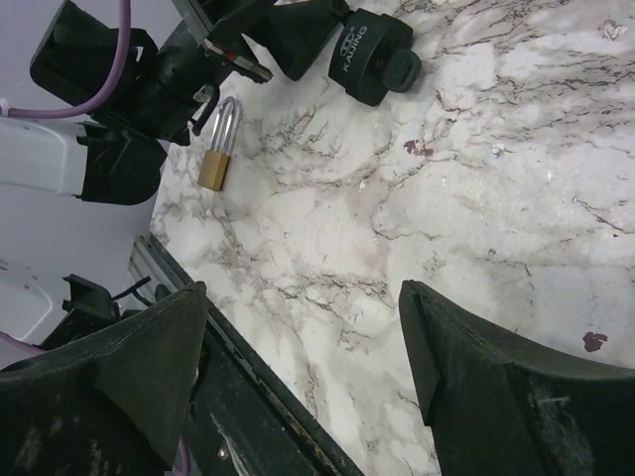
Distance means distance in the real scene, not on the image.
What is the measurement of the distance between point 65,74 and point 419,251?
0.30m

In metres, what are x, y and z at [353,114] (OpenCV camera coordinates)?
(0.026, -0.099, 0.306)

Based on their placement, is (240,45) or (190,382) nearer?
(190,382)

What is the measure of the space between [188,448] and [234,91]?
1.401 ft

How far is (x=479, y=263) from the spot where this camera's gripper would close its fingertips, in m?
0.11

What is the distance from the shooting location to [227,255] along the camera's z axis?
436mm

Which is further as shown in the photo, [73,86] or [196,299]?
[73,86]

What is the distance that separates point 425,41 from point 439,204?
11.6 centimetres

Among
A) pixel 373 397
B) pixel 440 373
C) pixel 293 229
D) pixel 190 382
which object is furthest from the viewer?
pixel 293 229

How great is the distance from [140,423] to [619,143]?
0.21 meters

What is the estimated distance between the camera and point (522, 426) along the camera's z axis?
0.203ft

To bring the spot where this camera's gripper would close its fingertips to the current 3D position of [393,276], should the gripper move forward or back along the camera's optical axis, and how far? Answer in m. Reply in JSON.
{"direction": "forward", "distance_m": 0.104}

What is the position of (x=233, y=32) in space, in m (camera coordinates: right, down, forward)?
(-0.063, -0.151, 0.279)

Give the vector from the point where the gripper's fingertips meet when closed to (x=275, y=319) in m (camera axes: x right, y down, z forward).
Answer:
(-0.034, 0.051, 0.197)

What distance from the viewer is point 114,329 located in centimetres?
9.7

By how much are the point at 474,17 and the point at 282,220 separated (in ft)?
0.71

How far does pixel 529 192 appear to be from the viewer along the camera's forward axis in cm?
19.4

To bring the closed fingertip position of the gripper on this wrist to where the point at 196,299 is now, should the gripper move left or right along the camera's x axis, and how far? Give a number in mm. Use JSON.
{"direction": "left", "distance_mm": 38}

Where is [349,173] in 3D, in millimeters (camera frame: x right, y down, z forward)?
(22, -52, 299)

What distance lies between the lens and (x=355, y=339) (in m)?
0.27

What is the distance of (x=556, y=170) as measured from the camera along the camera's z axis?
186 mm

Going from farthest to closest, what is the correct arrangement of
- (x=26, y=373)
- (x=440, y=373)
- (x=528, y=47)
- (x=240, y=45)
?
(x=240, y=45), (x=528, y=47), (x=440, y=373), (x=26, y=373)

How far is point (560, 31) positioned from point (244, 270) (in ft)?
1.04

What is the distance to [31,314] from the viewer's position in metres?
0.38

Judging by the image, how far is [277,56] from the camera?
0.35 m

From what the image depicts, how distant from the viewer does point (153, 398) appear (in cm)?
10.1

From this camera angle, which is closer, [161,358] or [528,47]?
[161,358]
